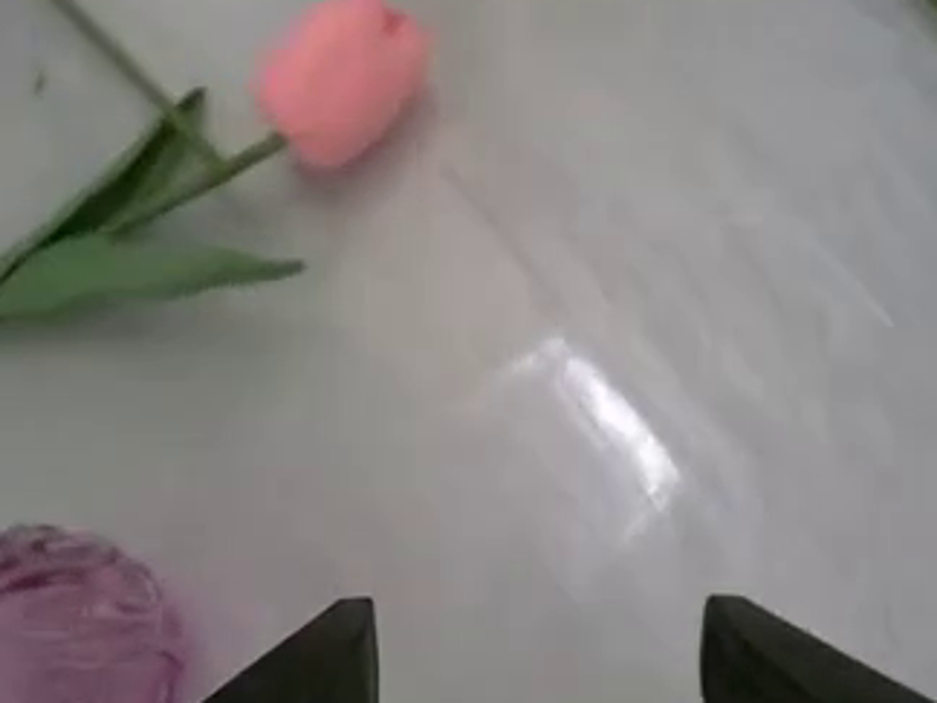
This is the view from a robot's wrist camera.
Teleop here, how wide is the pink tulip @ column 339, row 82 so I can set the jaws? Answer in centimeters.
around 4.4 centimeters

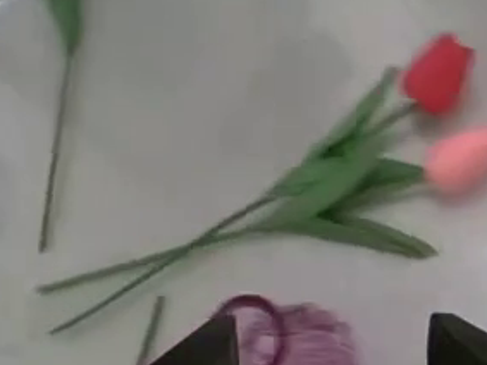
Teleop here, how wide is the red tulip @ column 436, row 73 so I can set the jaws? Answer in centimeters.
around 3.1 centimeters

